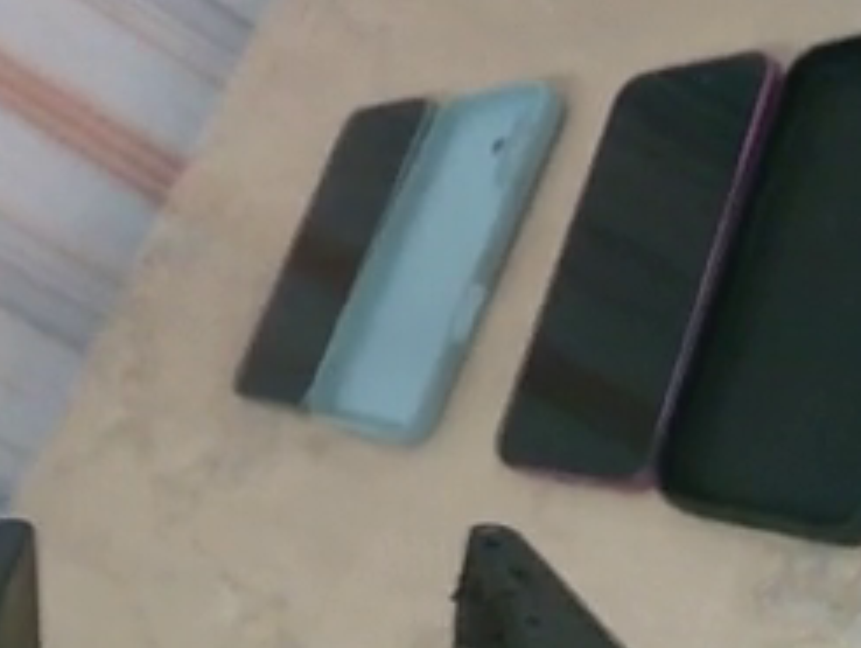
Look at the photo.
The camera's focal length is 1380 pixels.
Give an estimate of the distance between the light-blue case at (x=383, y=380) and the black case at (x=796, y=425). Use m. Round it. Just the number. 0.19
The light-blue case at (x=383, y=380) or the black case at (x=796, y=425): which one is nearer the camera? black case
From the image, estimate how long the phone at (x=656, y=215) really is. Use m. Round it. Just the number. 0.15
